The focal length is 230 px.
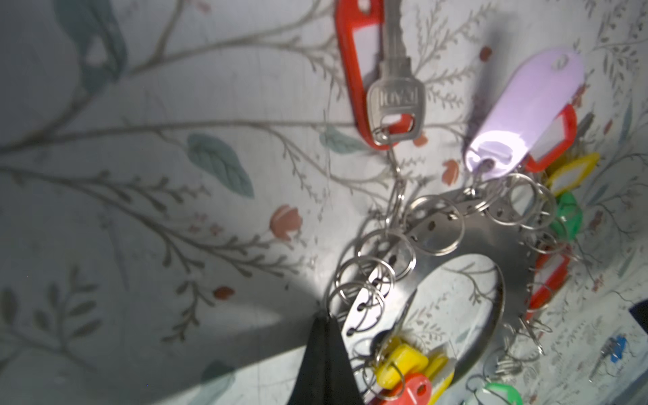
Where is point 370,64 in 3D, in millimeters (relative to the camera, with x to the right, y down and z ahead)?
(16, -44, 78)

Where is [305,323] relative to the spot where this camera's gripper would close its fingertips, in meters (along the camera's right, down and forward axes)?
(-0.007, -0.004, 0.000)

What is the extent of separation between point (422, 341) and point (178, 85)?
15.4cm

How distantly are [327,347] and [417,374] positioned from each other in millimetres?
74

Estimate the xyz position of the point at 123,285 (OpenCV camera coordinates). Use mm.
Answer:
(-59, 23, 66)

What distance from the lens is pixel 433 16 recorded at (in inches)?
3.24

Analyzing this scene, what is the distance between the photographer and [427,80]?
0.088 m

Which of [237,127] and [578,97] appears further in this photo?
[578,97]

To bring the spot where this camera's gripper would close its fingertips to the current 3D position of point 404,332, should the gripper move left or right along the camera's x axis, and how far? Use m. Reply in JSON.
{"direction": "right", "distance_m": 0.043}

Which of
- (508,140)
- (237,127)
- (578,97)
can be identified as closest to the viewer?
(237,127)

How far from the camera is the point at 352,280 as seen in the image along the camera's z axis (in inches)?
3.82

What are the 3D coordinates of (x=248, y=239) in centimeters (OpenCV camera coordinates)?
(-2.6, 1.2, 7.7)

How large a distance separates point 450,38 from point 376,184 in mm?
59

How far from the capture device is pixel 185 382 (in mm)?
81

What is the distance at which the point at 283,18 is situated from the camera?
2.56 inches

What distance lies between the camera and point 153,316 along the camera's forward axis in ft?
0.234

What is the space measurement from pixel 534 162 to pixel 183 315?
17.1 cm

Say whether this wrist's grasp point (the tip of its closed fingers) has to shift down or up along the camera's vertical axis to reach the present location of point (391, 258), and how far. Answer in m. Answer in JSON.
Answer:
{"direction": "up", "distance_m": 0.028}

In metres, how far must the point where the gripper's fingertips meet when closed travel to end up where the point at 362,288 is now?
0.024

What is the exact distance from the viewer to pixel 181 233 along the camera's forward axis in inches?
2.70

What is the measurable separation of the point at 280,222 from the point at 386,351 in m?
0.084

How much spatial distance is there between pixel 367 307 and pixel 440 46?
10.3 centimetres

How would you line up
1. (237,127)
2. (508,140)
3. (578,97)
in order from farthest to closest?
(578,97) → (508,140) → (237,127)

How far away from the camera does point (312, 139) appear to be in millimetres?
77

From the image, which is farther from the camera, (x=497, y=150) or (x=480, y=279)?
(x=480, y=279)

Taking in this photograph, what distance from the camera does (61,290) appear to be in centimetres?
6.1

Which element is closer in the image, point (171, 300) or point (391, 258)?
point (171, 300)
